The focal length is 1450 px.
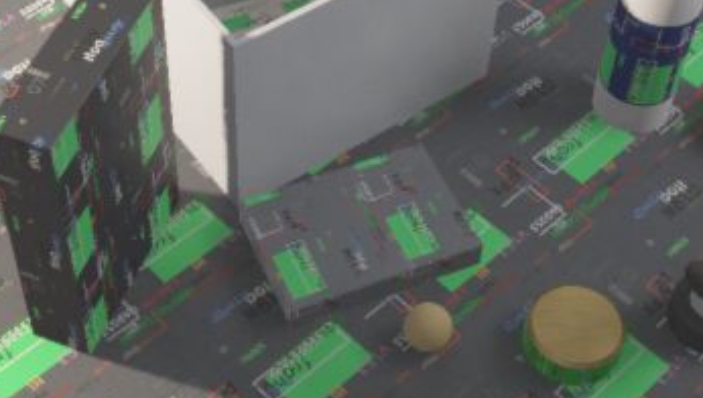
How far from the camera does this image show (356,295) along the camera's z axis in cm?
127.7

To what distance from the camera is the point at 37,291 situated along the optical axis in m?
1.197

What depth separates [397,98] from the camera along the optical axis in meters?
1.392

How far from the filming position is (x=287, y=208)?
1319mm

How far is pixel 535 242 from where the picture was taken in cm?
134.4

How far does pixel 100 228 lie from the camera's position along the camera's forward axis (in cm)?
117.5

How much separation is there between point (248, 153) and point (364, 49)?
0.140 metres

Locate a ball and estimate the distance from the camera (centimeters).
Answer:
(427, 327), 123.7 centimeters

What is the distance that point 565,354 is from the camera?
48.46 inches

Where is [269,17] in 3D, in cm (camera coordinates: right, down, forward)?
(-8.3, -18.3, 145.0)

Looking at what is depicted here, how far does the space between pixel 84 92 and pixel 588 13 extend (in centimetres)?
65.6

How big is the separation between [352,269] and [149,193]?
7.49 inches

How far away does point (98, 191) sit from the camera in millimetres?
1145

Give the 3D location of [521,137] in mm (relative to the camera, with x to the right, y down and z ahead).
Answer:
(166, -61, 1421)

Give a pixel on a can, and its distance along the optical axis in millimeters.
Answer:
[573, 336], 1242 millimeters
